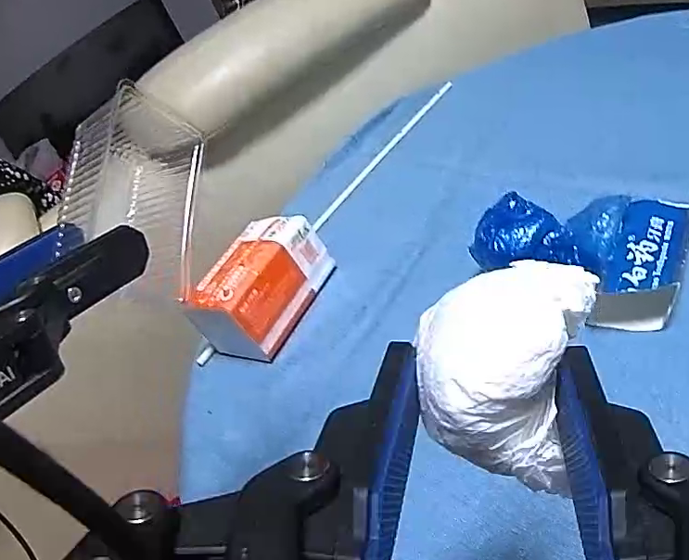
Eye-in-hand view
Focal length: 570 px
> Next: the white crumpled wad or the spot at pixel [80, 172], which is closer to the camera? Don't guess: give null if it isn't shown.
The white crumpled wad, I think.
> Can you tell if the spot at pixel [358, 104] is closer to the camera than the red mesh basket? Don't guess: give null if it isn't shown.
null
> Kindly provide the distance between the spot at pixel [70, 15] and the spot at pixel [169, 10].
It's about 827mm.
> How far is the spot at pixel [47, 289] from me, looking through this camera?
I'd say 160mm.
